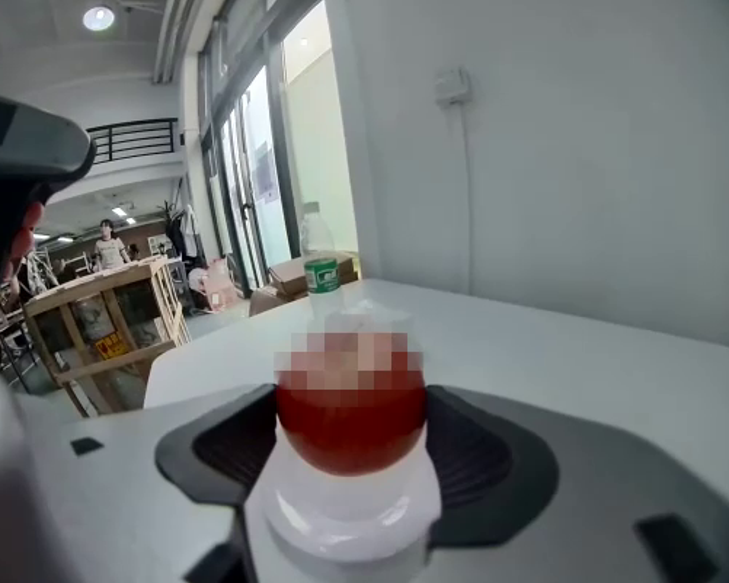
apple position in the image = (352, 429)
